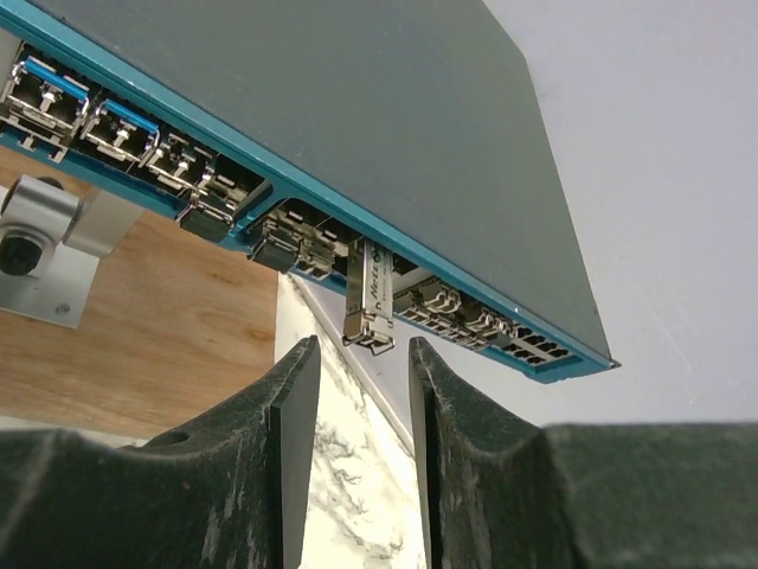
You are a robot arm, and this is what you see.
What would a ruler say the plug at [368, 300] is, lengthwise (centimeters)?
Looks like 3.5 cm.
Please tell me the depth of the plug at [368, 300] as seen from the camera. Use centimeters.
It's about 14.5 cm away.
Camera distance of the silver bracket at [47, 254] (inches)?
Around 12.3 in.
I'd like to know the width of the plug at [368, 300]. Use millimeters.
Around 15 mm, I'd say.
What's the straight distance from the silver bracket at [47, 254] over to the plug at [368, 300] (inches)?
I'd say 11.1 in.
